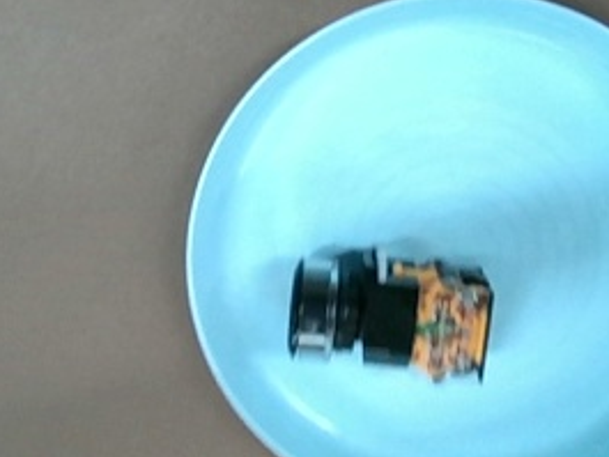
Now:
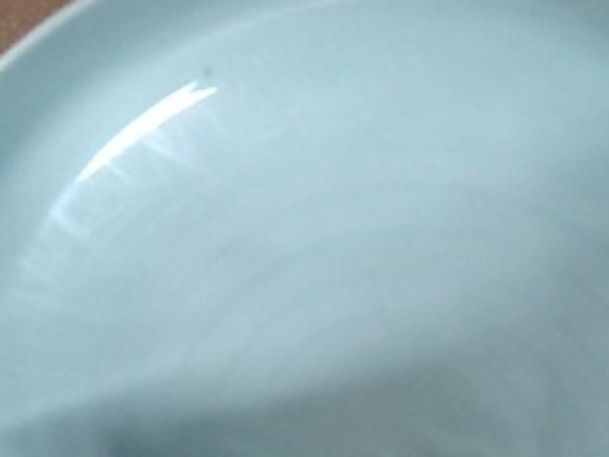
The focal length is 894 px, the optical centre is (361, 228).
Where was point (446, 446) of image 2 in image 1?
[473, 244]
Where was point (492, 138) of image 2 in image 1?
[512, 97]
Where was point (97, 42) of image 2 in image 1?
[344, 34]
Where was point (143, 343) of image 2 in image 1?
[336, 177]
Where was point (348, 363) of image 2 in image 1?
[431, 197]
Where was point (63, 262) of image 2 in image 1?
[305, 134]
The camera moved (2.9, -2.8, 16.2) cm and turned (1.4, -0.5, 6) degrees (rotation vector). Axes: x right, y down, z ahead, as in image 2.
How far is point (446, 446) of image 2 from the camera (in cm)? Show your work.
Match in image 1: (473, 244)
Lens distortion: small
Corrected for the turn = (473, 244) rotated by (-1.4, 0.5, -6) degrees = (483, 254)
Shift in y = 254 - 446 = -192 px
Pixels from centre = 254 - 228 = 26 px
Depth = (focal length · move down - pixels from centre · move ahead) / shift = (894 · (-2.8) - 26 · 16.2) / (-192) = (-2503.2 - 421.2) / (-192) = -2924.4 / (-192) = 15.2 cm
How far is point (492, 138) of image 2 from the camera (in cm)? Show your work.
Match in image 1: (512, 97)
Lens distortion: small
Corrected for the turn = (512, 97) rotated by (-1.4, 0.5, -6) degrees = (506, 104)
Shift in y = 104 - 138 = -34 px
Pixels from centre = 104 - 228 = -124 px
Depth = (focal length · move down - pixels from centre · move ahead) / shift = (894 · (-2.8) - (-124) · 16.2) / (-34) = (-2503.2 - (-2008.8)) / (-34) = -494.4 / (-34) = 14.5 cm
